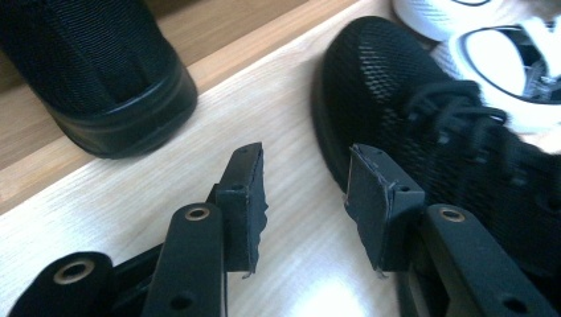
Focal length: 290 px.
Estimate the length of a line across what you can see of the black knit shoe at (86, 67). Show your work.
True size ≈ 6.9 cm
Opposite edges: (42, 101), (153, 19)
Apparent size = √((153 - 42)² + (101 - 19)²) = 138 px
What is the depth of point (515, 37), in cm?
21.5
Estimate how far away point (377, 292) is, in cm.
17.8
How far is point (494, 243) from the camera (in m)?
0.061
